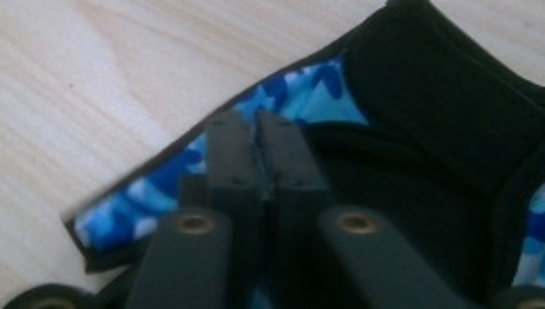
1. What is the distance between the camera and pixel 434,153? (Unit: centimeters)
10.0 centimeters
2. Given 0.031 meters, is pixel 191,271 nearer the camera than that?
No
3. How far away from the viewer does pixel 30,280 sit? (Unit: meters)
0.104 meters
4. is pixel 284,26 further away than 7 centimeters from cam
Yes
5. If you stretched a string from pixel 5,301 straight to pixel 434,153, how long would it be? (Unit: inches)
4.0 inches
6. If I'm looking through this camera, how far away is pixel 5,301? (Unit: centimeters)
10.2 centimeters
